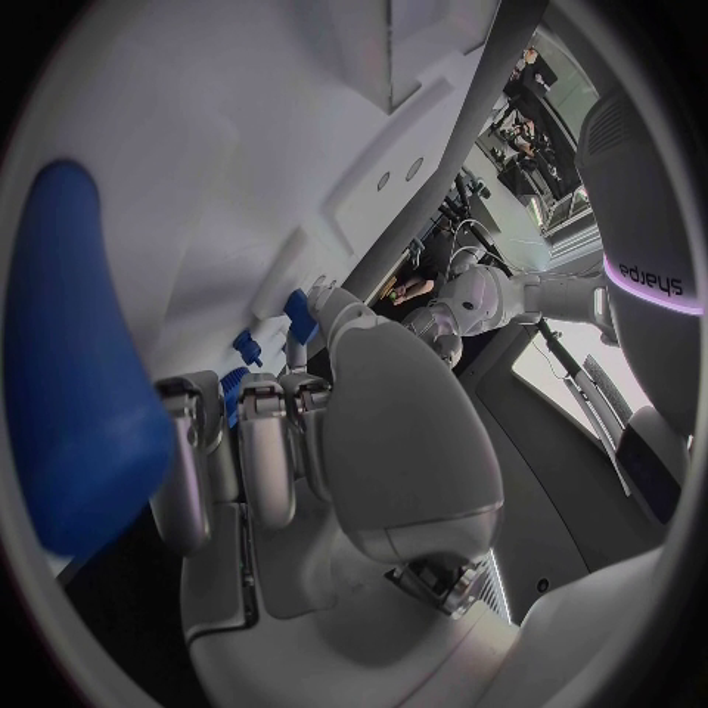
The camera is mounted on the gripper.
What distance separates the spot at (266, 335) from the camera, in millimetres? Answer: Depth: 160 mm.
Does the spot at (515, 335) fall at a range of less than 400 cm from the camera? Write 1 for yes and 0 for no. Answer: 1
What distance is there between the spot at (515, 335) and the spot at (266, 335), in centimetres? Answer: Just about 346.2 cm.
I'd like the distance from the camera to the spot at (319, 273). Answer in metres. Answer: Estimated at 0.146 m.
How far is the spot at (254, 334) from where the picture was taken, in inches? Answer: Maybe 5.4 in.
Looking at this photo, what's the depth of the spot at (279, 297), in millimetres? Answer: The spot at (279, 297) sits about 117 mm away.
